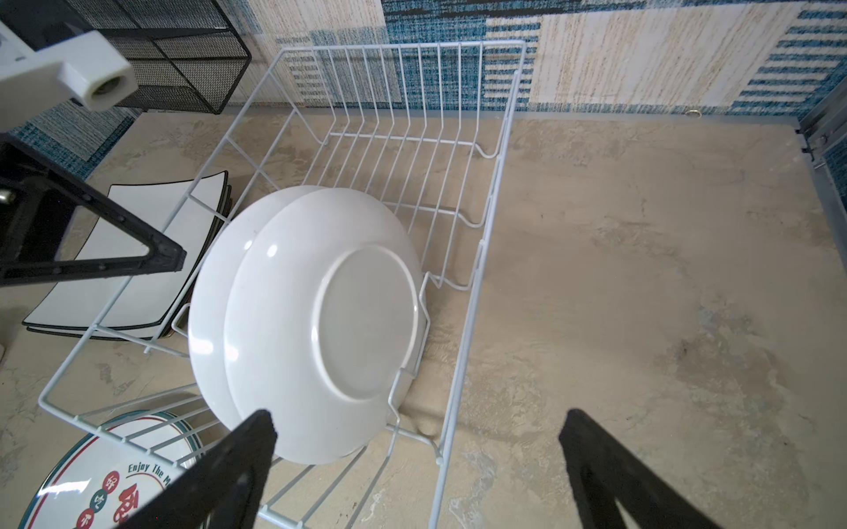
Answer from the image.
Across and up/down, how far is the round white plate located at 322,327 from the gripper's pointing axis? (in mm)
60 left, 34 down
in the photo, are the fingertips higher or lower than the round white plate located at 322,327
lower
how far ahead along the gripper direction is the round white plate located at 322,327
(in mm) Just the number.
91
